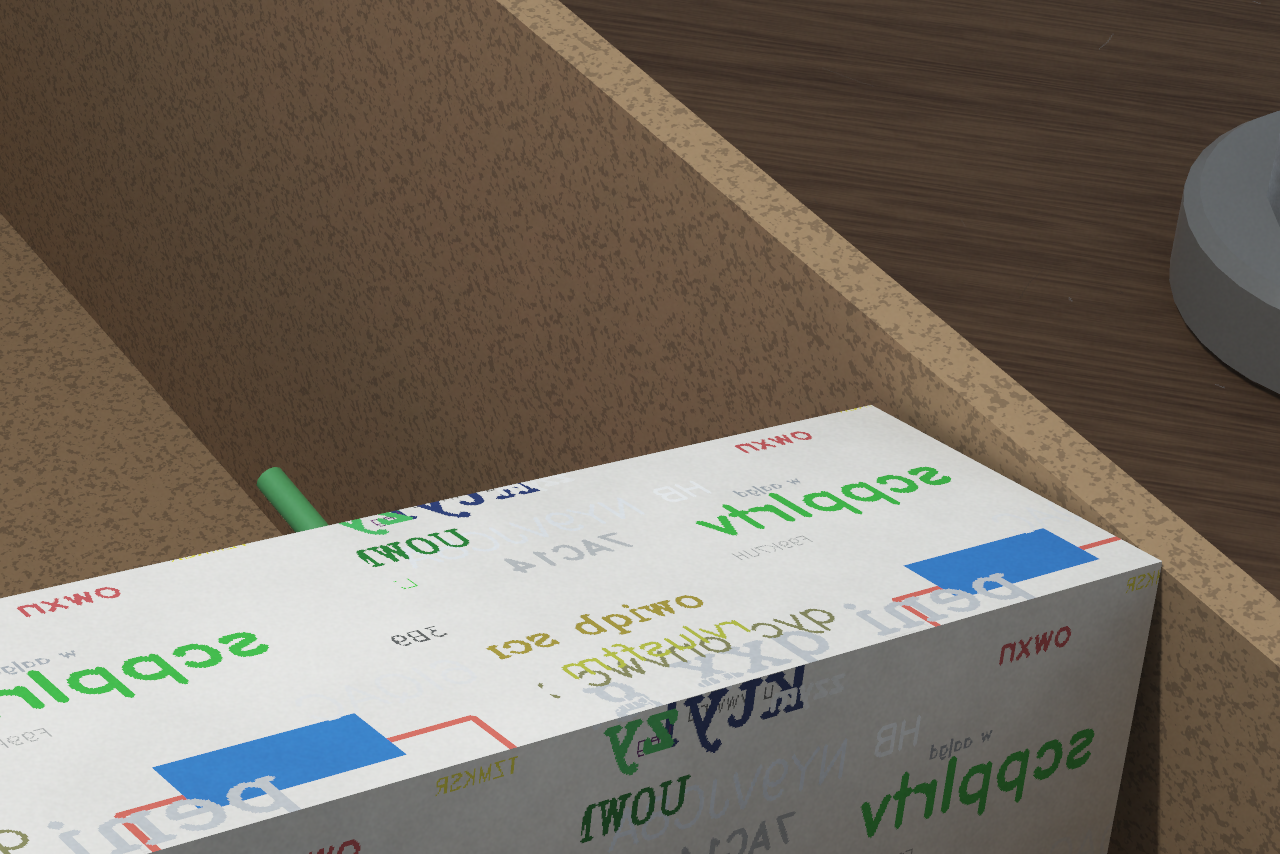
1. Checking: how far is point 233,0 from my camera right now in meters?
0.671 metres
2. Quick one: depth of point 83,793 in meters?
0.360 metres
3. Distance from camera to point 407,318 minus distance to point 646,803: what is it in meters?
0.254 metres
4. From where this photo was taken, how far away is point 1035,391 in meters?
0.828 metres
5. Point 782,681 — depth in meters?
0.409 metres
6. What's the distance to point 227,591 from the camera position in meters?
0.413 metres
